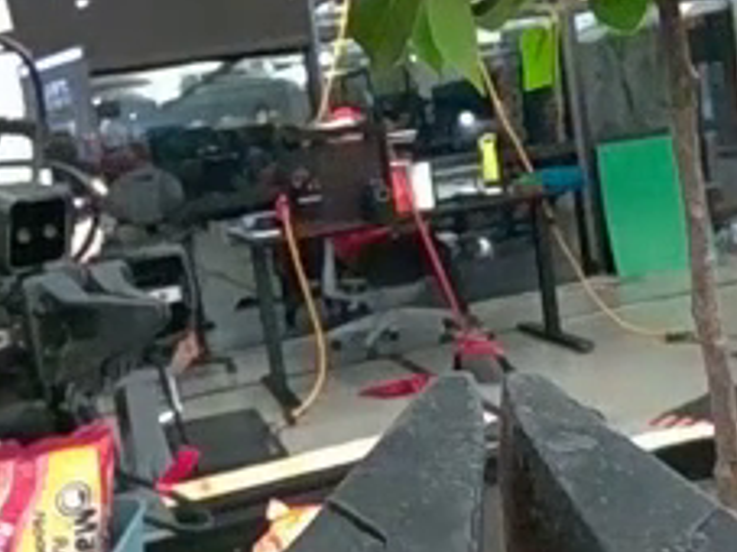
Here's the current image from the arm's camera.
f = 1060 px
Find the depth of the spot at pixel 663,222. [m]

I'd estimate 5.58 m.

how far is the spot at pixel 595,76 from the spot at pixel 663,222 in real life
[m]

My estimate is 0.86 m.

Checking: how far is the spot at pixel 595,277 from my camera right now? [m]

It's roughly 5.57 m from the lens.

